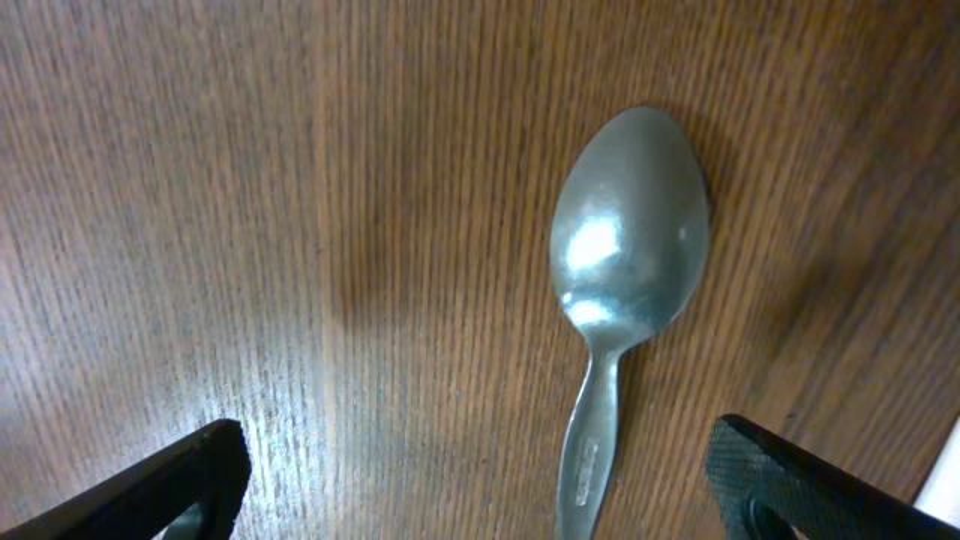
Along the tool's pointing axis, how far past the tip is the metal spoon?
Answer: 0.6 inches
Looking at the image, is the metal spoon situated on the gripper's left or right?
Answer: right
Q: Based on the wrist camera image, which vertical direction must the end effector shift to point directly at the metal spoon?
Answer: up
